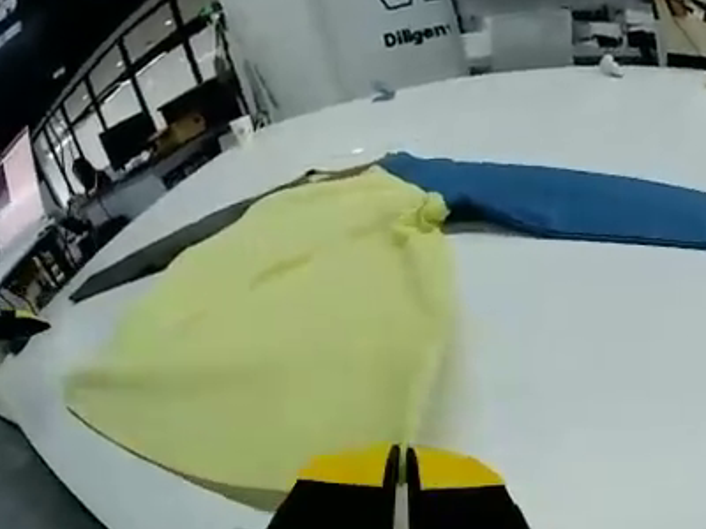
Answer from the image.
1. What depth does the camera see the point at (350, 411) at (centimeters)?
18.5
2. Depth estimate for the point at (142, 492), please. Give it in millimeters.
177
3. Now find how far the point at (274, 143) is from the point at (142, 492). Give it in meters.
0.882
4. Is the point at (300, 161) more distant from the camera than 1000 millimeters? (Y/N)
N
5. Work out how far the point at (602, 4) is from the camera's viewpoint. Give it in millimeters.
1658
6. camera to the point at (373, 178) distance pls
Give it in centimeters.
43.4
